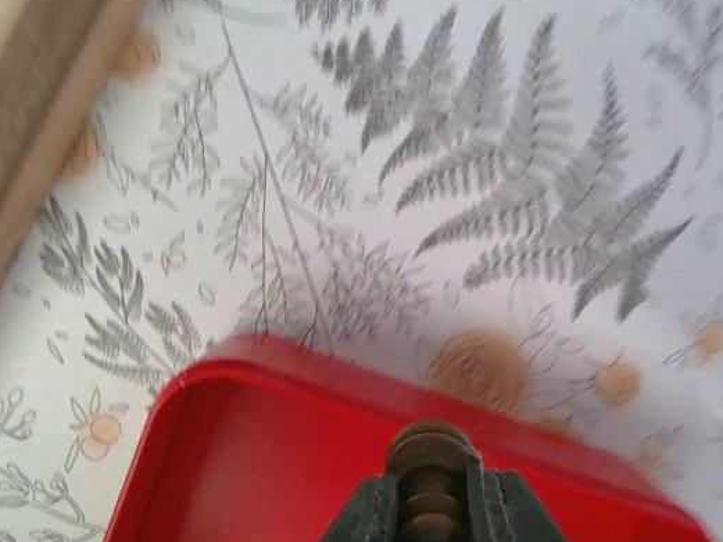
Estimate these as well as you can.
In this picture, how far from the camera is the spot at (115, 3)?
20.1 centimetres.
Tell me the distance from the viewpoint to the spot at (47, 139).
20.3 centimetres.
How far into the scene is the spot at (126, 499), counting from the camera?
17.0 centimetres.
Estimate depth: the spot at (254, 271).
22.4 centimetres.
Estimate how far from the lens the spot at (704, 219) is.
22.4 centimetres.
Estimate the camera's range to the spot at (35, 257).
22.3 centimetres.
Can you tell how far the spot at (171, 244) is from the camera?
22.3 centimetres.
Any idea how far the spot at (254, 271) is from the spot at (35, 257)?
7.5 centimetres.
